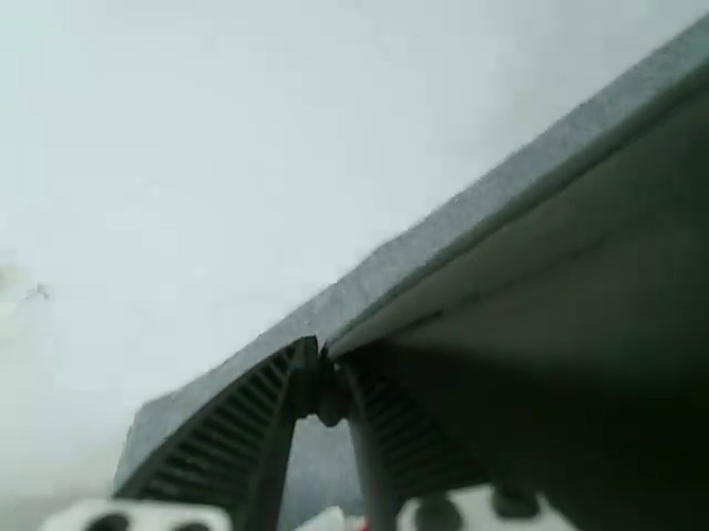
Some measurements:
1. Distance from camera to the point at <417, 181>: does it exceed 20 cm? (Y/N)
Y
2. Work out how far the point at <199, 516> is from the point at <332, 472>. Measure in cm.
about 30.9 cm
3. Report the depth value at the point at <307, 218>. Measure in cm.
about 44.7 cm
4. Please report the distance between the lens and the point at <373, 85>. Measure in cm.
about 38.4 cm
5. If I'm looking through this camera, how far away is the point at <496, 31>? Measure in cm.
about 37.1 cm
6. Is the point at <332, 472> more than 20 cm from where the picture was taken? (Y/N)
Y
7. Guess how far the point at <242, 505> is from the lens. Measure in cm.
about 8.1 cm
